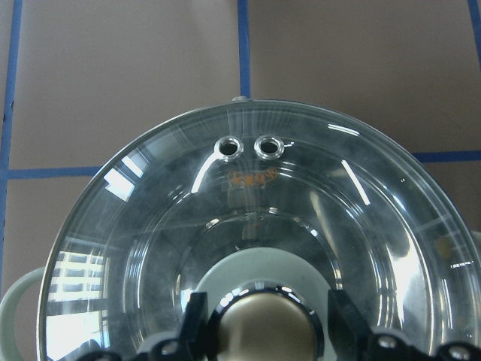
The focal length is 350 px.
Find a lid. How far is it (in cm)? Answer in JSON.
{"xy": [234, 148], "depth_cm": 20.5}
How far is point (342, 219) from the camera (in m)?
0.201
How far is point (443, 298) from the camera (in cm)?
18.3
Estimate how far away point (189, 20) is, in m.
0.361
